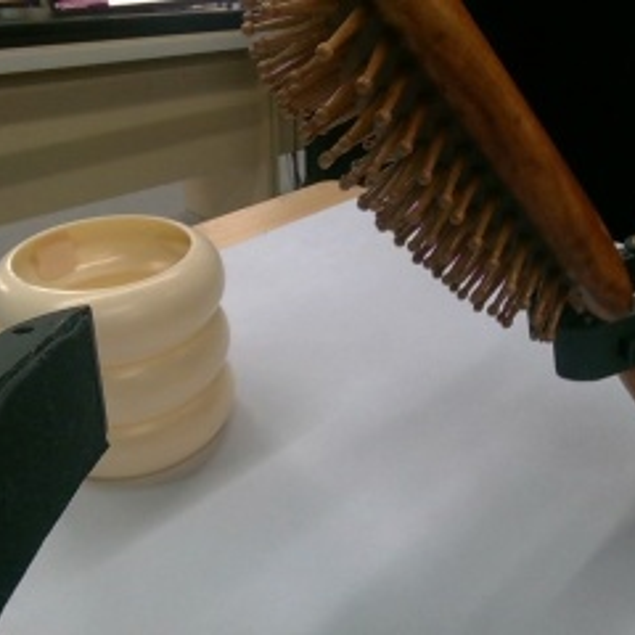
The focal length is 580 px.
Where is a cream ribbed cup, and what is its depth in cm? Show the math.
Location: (133, 265)
Edge pixels: (65, 226), (208, 446)
Span in pixels = √((208 − 65)² + (446 − 226)²) = 262 px
True span ≈ 13.1 cm
Distance = focal length × true span / span in pixels = 580 × 13.1 / 262 = 29.0 cm
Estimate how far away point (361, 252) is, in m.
0.482
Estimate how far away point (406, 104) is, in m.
0.128
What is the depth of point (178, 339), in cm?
24.8
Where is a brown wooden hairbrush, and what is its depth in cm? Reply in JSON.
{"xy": [382, 72], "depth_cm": 12.4}
